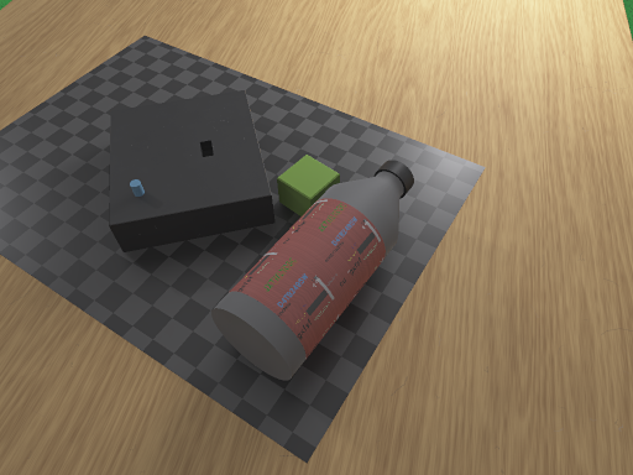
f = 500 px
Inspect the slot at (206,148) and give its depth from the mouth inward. 1 centimetre
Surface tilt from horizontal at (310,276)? 23°
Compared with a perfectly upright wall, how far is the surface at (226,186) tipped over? 90°
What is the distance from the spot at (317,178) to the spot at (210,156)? 9 centimetres
